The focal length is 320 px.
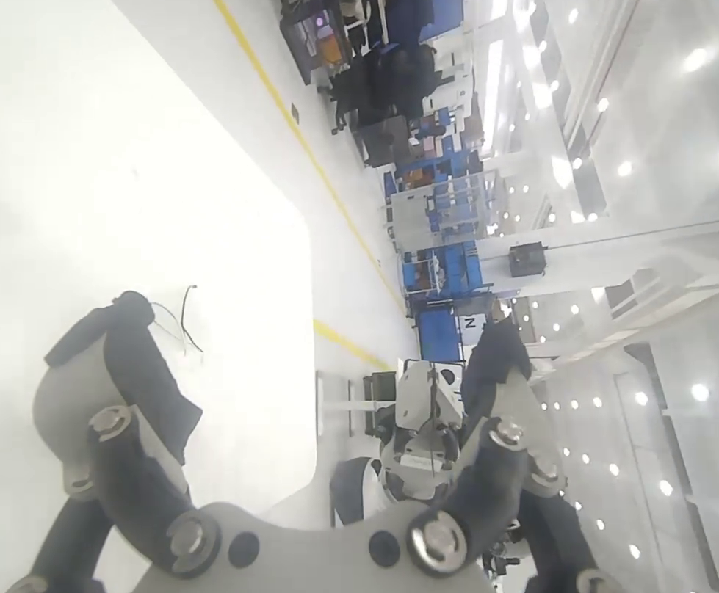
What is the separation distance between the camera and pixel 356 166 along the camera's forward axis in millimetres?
4027

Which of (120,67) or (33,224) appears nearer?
(33,224)

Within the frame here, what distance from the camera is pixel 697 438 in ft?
15.099

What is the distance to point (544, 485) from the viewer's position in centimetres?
8.0

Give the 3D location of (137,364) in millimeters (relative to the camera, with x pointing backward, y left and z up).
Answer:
(-87, 65, -20)

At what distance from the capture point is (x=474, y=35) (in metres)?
4.962

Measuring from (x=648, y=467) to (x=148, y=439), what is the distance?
706.0 centimetres

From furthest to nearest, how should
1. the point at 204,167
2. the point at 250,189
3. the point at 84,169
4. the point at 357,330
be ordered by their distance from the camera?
the point at 357,330 > the point at 250,189 > the point at 204,167 > the point at 84,169

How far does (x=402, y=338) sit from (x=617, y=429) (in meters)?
3.809

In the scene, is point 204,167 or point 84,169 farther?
point 204,167

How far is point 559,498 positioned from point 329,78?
3.682m

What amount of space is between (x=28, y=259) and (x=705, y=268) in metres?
6.450

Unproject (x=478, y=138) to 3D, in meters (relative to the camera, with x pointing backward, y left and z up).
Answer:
(-5.615, -1.813, 2.473)

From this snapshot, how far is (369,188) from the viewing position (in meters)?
4.512

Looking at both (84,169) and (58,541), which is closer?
(58,541)

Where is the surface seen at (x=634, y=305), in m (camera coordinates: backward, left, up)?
(-5.594, -4.172, -0.178)

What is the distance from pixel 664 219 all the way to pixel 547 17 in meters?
3.187

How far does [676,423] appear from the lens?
192.50 inches

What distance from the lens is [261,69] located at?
2101mm

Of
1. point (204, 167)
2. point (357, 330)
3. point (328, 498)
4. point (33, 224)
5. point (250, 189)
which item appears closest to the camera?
point (33, 224)

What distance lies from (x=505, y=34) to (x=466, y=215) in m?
2.377

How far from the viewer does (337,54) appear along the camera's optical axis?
2.774 meters

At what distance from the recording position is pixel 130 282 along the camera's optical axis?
0.313m
